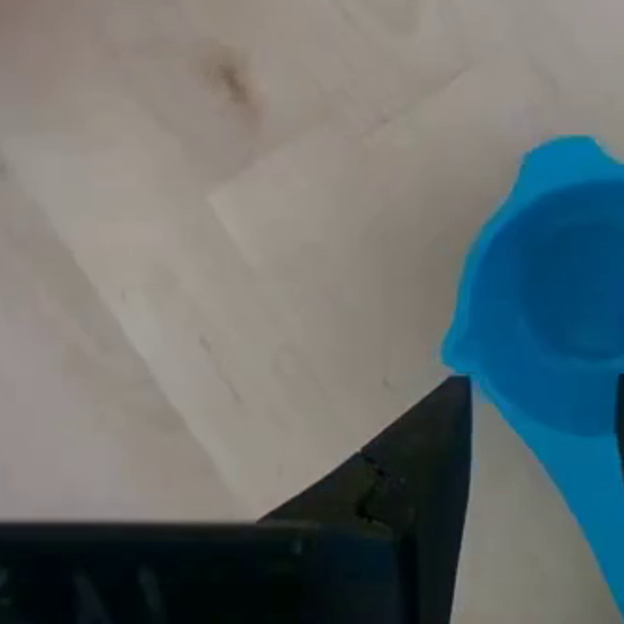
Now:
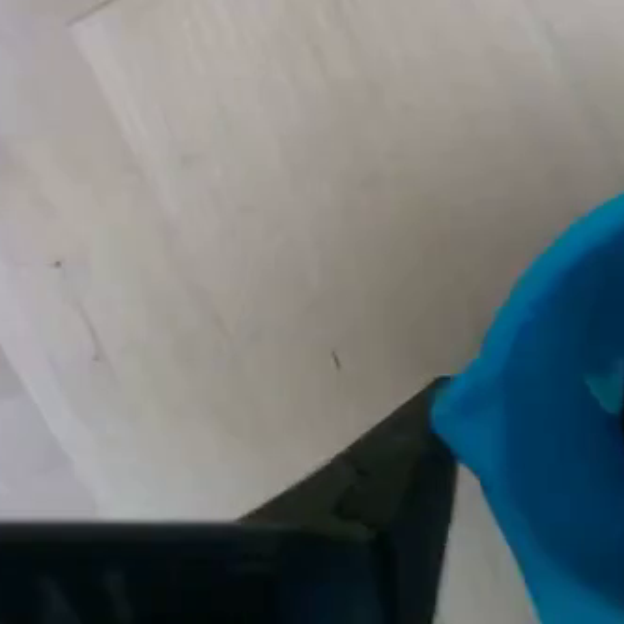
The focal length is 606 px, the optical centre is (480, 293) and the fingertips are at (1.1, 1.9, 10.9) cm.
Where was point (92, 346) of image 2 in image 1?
[229, 391]
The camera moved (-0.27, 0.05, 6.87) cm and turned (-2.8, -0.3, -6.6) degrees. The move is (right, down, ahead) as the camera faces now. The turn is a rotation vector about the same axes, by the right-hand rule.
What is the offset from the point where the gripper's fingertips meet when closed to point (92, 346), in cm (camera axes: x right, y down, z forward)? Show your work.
In image 1: (229, 391)
Lens distortion: small
With the camera's turn undone = (229, 391) rotated by (2.8, 0.3, 6.6) degrees = (226, 332)
Shift in x = 226 − 92 = 134 px
Pixels from centre = 226 − 480 = -254 px
Depth = (focal length × move right − pixels from centre × move ahead) ÷ shift = (606 × (-0.27) − (-254) × 6.87) ÷ 134 = (-163.62 − (-1744.98)) ÷ 134 = 1581.36 ÷ 134 = 11.8 cm
Right of the camera = (x − centre x) × depth ÷ focal length = (92 − 480) × 11.8 ÷ 606 = -7.6 cm
Down from the camera = (y − centre y) × depth ÷ focal length = (346 − 293) × 11.8 ÷ 606 = 1.0 cm
Offset = (right, down, depth) − fingertips = (-7.6, 1.0, 11.8) − (1.1, 1.9, 10.9) = (-8.7, -0.9, 0.9) cm
If I closed now, would that point be between the fingertips? no
